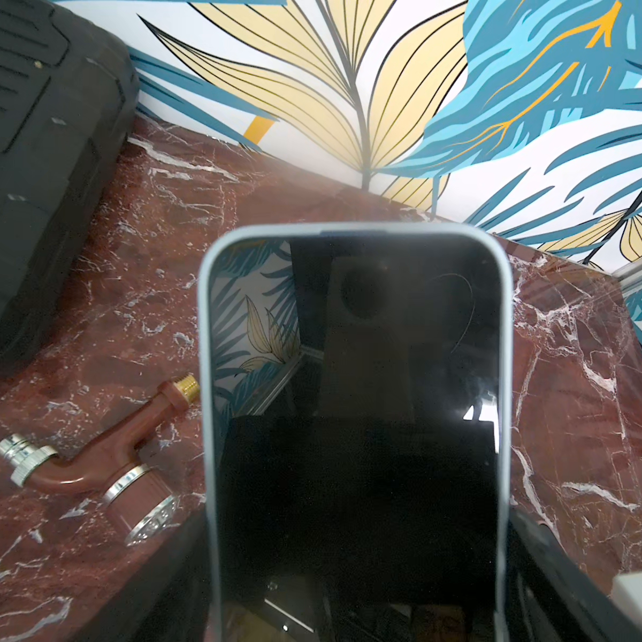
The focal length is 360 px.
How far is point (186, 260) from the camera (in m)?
0.33
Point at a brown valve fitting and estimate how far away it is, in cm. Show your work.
Position in the image: (104, 469)
Edge pixels: (102, 433), (139, 541)
Span in the image = √((139 − 102)² + (541 − 433)²) = 114 px
Real span ≈ 7.0 cm
Depth = focal length × real span / span in the image = 360 × 7.0 / 114 = 22.1 cm
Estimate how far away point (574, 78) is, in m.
0.38
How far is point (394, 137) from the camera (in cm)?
42.6
